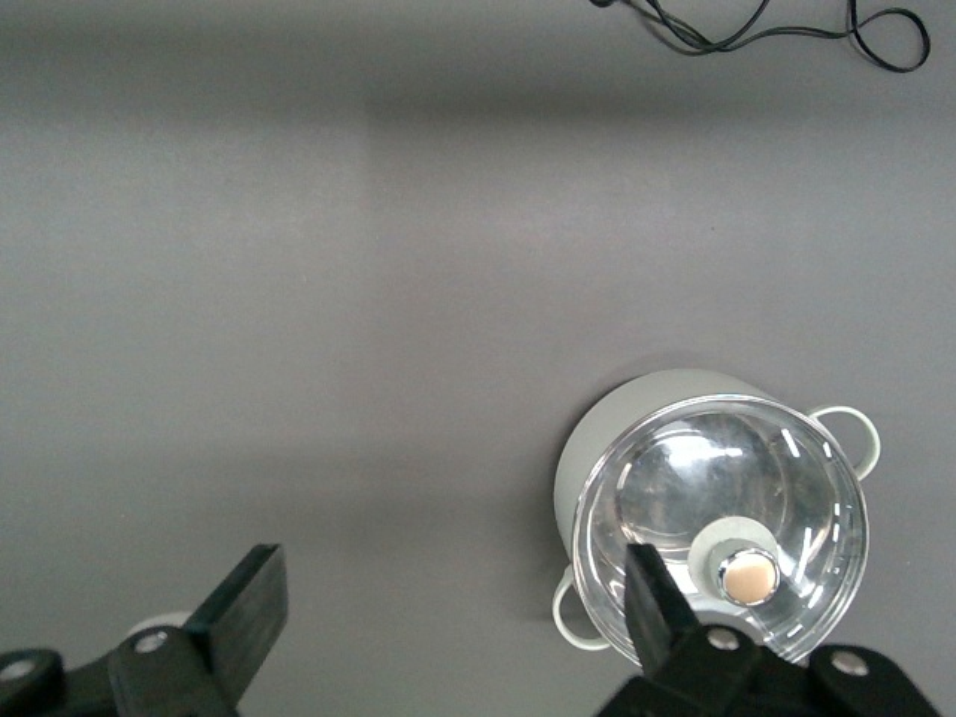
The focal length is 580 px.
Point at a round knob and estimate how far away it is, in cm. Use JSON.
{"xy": [749, 574], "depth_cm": 40.7}
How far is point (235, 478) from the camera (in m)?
0.597
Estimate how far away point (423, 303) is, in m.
0.572
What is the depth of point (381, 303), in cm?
57.3
